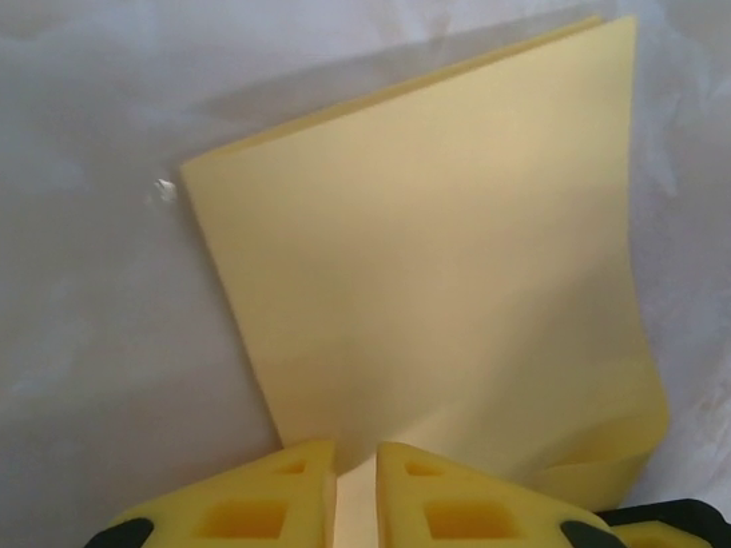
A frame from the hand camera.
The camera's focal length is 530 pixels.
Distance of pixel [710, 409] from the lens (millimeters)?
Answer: 173
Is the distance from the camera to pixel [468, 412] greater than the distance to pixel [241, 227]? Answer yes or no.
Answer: yes
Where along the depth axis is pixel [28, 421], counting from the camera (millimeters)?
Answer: 69
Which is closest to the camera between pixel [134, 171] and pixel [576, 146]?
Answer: pixel [134, 171]
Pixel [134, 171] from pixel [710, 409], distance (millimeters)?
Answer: 187
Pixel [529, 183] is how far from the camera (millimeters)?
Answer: 107
